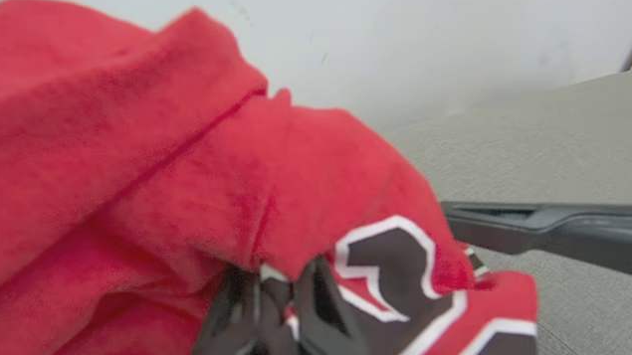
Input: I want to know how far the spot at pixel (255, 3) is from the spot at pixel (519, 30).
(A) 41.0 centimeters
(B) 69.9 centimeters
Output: B
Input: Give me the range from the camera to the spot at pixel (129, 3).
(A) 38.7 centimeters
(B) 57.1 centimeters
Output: B
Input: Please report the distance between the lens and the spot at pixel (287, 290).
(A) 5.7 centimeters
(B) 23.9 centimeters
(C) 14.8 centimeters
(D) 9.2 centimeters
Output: D
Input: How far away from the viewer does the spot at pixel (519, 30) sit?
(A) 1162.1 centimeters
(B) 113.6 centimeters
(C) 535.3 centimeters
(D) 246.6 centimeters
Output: B
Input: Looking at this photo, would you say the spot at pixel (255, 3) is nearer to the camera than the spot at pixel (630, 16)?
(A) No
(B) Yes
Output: B
